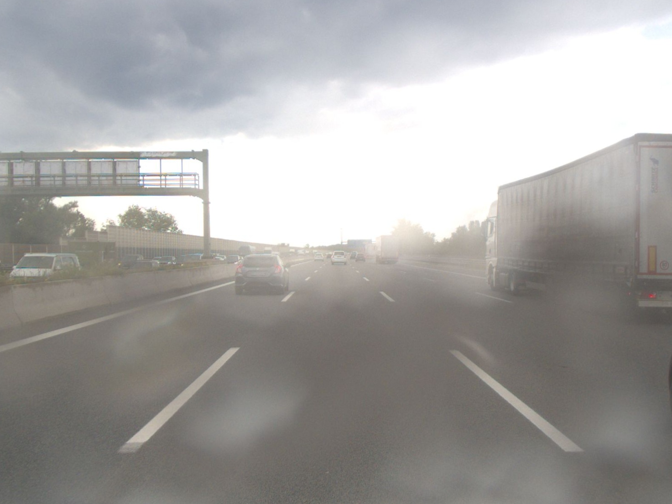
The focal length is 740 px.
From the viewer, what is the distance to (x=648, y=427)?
6464 millimetres

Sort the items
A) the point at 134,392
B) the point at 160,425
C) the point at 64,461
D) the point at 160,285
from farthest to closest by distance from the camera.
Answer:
the point at 160,285
the point at 134,392
the point at 160,425
the point at 64,461

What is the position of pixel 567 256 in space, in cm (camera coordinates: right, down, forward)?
(659, 11, 2085)

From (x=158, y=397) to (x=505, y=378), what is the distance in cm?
413

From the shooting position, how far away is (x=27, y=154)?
51.6m

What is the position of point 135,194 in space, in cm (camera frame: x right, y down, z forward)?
(-1372, -378, 5071)

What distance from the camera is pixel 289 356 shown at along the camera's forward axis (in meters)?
10.9

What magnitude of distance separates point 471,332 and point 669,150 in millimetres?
4922

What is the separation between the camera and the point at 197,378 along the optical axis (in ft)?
29.4

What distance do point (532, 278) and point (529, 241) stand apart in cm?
140

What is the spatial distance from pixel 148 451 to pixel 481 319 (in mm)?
12131

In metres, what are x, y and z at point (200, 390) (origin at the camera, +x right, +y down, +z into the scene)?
(-1.52, 1.47, 8.25)

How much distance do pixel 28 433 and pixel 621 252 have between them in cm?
1410

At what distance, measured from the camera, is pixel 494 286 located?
100 feet

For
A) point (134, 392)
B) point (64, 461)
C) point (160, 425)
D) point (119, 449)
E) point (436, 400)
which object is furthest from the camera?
point (134, 392)

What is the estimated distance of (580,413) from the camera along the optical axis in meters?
7.08

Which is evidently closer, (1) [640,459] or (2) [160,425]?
(1) [640,459]

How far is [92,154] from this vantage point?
2028 inches

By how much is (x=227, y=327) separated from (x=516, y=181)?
1504 cm

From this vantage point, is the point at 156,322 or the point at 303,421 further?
the point at 156,322

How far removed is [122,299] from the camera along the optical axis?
72.7ft

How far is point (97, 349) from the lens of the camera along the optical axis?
11.9 meters

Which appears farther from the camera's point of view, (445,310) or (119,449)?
(445,310)
